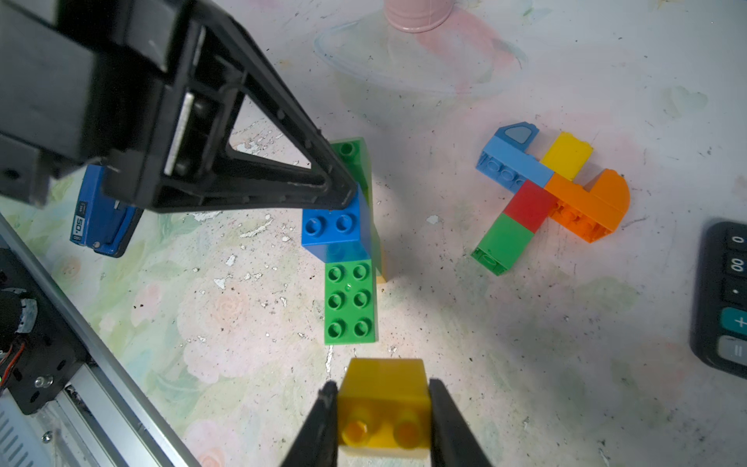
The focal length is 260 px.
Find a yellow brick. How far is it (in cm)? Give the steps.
Position in the image: (569, 153)
Edge pixels: (556, 172), (578, 140)
Span in pixels = sqrt((578 - 556)**2 + (172 - 140)**2) = 39 px
True span ~ 3.8 cm
Depth = focal length * true span / span in pixels = 260 * 3.8 / 39 = 25.3 cm
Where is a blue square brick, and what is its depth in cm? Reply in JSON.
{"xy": [509, 166], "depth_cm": 25.1}
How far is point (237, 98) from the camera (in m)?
0.093
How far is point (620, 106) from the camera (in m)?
0.288
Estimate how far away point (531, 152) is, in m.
0.286
